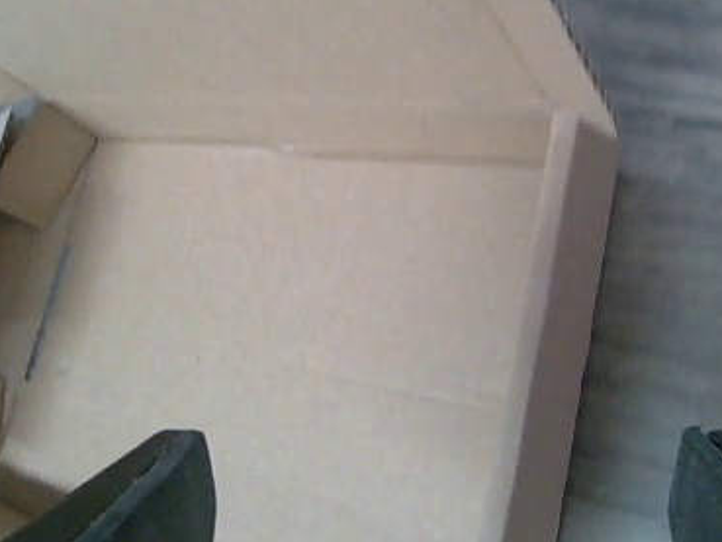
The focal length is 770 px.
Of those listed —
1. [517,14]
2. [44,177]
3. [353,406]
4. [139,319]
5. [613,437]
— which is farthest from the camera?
[44,177]

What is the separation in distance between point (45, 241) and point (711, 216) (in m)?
0.23

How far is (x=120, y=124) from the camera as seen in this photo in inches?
10.53

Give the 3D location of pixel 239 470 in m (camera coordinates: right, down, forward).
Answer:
(-0.033, 0.055, 0.221)

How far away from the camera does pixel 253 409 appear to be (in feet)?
0.73

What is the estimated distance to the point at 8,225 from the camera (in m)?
0.28

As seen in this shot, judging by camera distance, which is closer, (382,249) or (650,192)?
(650,192)

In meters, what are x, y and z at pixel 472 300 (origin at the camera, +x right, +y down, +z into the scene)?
(0.028, 0.007, 0.190)

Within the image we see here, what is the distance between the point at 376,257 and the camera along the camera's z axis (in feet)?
0.69

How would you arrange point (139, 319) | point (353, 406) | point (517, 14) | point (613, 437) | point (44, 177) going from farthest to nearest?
point (44, 177) → point (139, 319) → point (353, 406) → point (613, 437) → point (517, 14)

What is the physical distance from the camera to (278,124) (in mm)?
218

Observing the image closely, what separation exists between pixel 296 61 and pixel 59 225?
15.2 centimetres

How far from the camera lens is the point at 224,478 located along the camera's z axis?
0.732 ft

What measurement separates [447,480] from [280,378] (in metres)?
0.06

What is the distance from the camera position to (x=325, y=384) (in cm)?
21.0

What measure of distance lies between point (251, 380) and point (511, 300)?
0.270ft

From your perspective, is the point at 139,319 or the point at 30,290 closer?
the point at 139,319

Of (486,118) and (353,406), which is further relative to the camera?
(353,406)

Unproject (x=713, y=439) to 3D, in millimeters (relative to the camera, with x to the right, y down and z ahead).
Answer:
(41, 20, 88)

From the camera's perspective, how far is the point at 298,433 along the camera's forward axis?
0.695 ft

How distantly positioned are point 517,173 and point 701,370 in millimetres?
65

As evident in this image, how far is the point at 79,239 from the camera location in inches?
11.30

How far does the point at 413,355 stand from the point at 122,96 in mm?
123
